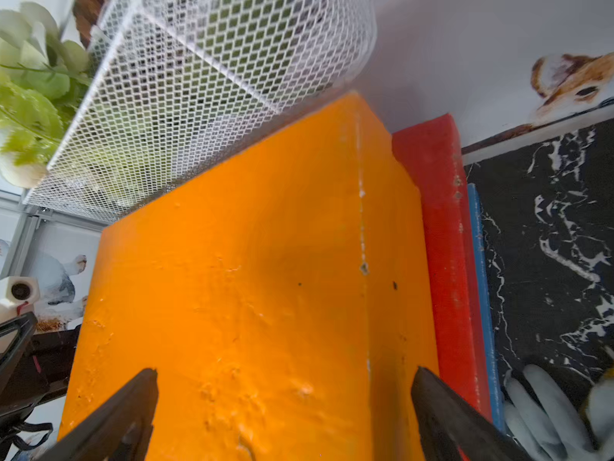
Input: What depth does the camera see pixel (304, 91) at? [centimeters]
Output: Close to 16 cm.
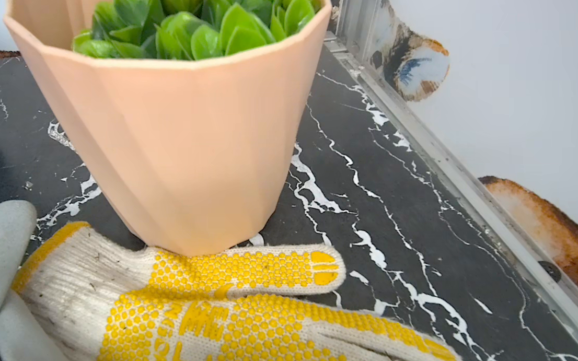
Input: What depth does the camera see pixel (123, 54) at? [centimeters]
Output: Close to 14 cm.
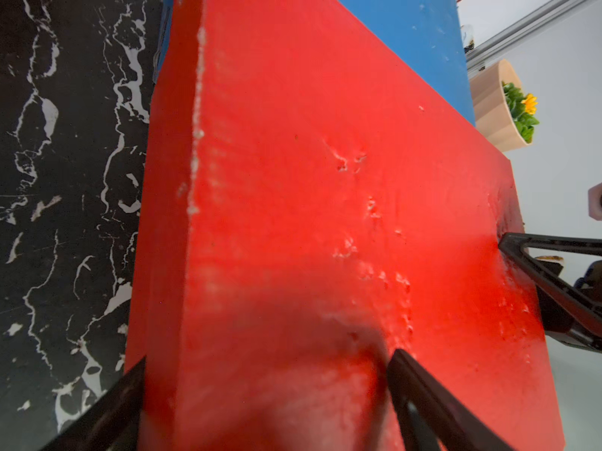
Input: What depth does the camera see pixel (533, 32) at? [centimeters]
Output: Close to 60 cm.
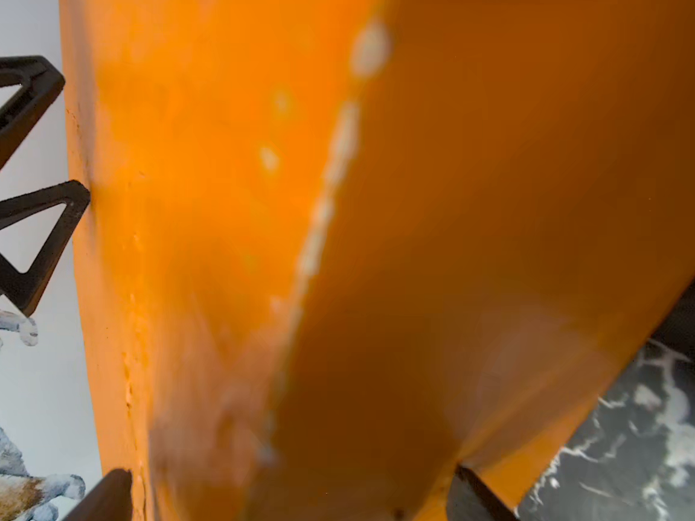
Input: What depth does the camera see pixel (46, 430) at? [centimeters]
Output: Close to 42 cm.
